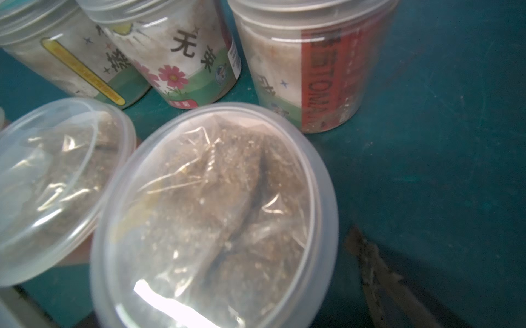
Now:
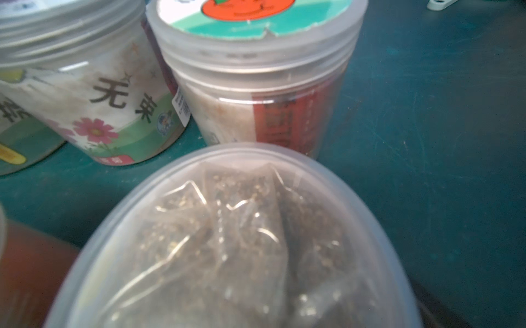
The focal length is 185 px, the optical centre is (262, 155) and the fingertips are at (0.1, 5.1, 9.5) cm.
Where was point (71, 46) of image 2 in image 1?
[161, 2]
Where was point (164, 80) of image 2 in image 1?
[221, 34]
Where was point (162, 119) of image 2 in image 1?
[219, 70]
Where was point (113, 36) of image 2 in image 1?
out of view
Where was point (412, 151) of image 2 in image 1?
[469, 106]
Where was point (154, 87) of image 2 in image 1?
[214, 40]
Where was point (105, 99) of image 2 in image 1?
[181, 48]
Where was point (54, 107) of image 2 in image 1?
[148, 55]
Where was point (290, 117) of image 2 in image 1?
[334, 57]
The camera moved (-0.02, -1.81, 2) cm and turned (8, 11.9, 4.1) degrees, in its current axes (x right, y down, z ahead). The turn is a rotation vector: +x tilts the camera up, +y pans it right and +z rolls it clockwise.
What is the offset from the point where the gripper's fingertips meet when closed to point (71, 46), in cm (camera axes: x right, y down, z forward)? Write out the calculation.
Same point in image 1: (161, 2)
Lens distortion: small
Without the rotation = (161, 2) rotated by (-8, -11.9, -4.1) degrees = (107, 32)
Disparity in x = 107 - 71 = 36 px
Pixels from centre = 107 - 262 = -155 px
Depth = (focal length * move right - pixels from centre * move ahead) / disparity = (185 * (-0.02) - (-155) * 2) / 36 = (-3.7 - (-310)) / 36 = 306.3 / 36 = 8.5 cm
Right of the camera ~ -8.9 cm
Down from the camera ~ -4.7 cm
From the fingertips = (right, down, depth) - fingertips = (-8.9, -4.7, 8.5) - (0.1, 5.1, 9.5) = (-9.0, -9.8, -1.0) cm
If I closed now, would that point be between the fingertips? no
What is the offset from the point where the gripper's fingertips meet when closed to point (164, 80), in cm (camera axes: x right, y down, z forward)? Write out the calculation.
Same point in image 1: (221, 34)
Lens distortion: small, but non-square pixels can throw off triangulation
Estimated depth ~ 12.3 cm
Right of the camera ~ -6.5 cm
Down from the camera ~ -4.7 cm
From the fingertips = (right, down, depth) - fingertips = (-6.5, -4.7, 12.3) - (0.1, 5.1, 9.5) = (-6.6, -9.8, 2.8) cm
If I closed now, would that point be between the fingertips? no
